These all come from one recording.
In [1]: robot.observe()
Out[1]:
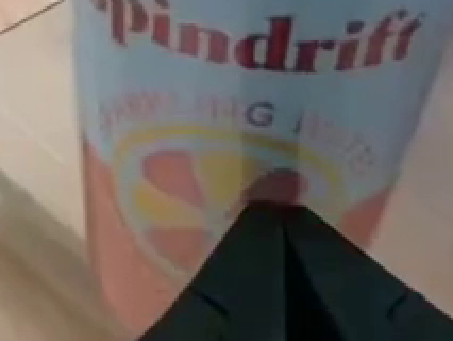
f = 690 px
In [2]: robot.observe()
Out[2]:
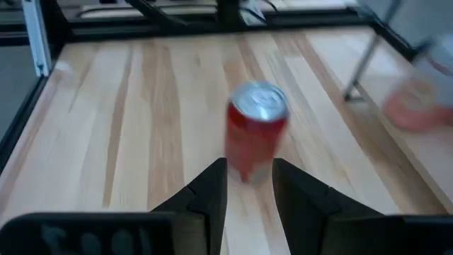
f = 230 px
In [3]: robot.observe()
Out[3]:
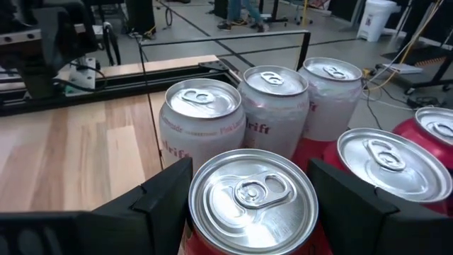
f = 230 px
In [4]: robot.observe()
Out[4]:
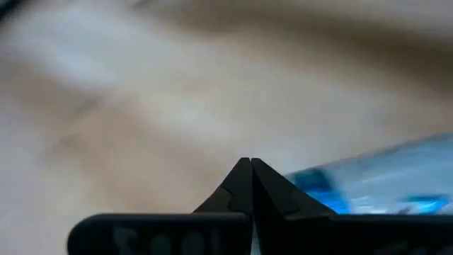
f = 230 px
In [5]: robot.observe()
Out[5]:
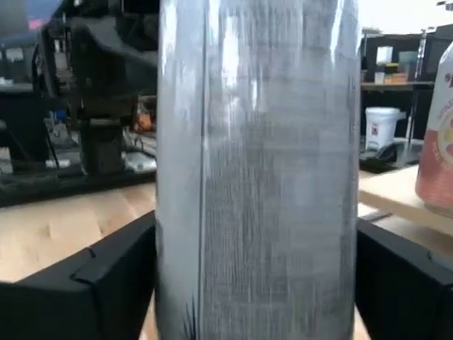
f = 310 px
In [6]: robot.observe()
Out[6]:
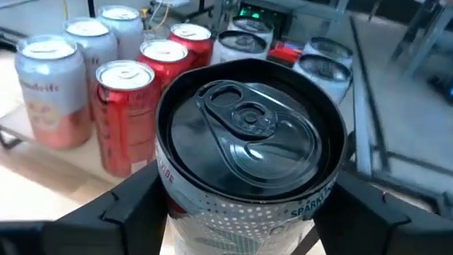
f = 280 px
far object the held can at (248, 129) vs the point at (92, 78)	The point at (92, 78).
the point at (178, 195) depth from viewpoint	78 mm.
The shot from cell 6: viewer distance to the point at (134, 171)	306 mm.
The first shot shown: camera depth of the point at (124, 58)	104 mm.
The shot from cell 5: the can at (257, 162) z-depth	67 mm.
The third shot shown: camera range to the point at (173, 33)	3573 mm.
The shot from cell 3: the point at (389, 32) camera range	3683 mm.
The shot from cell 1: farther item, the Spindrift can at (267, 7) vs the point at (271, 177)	The point at (271, 177).
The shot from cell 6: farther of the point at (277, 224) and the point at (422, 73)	The point at (422, 73).
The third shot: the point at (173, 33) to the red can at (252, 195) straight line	3894 mm.
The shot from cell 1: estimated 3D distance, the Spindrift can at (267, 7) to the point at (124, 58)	27 mm.
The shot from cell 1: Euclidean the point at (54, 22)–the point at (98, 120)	132 mm.
